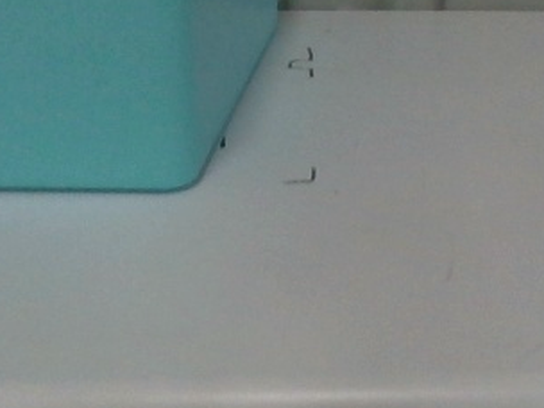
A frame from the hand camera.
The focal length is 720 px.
**Of the surface at (337, 301) and the surface at (156, 208), which sits deeper in the scene?**
surface at (156, 208)

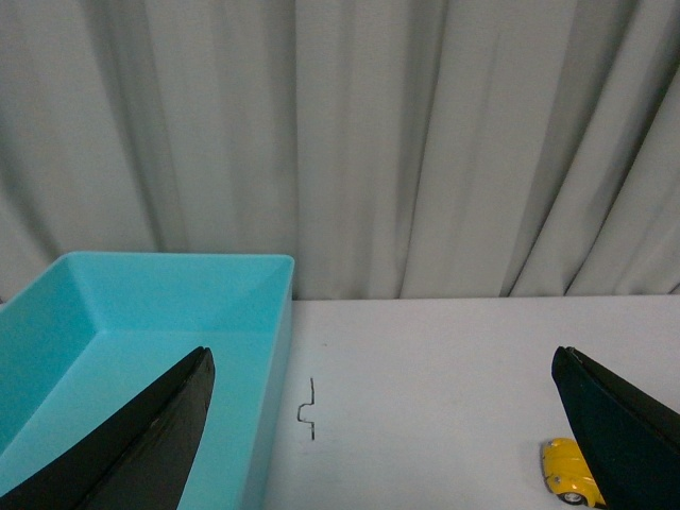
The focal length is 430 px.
**Of the surface at (597, 334) and the surface at (251, 114), which sits deeper in the scene?**
surface at (597, 334)

